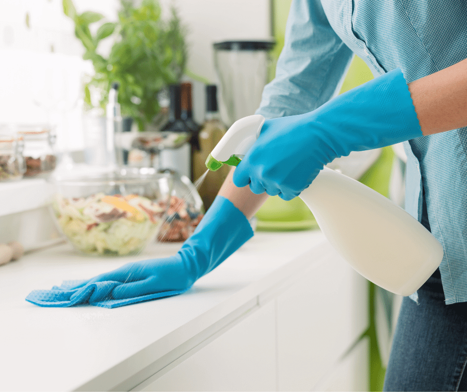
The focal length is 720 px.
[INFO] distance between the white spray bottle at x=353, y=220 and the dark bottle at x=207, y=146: 59.7 cm
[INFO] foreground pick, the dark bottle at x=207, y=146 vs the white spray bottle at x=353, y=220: the white spray bottle
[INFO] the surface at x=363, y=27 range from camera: 88.9 cm
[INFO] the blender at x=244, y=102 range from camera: 154.0 cm
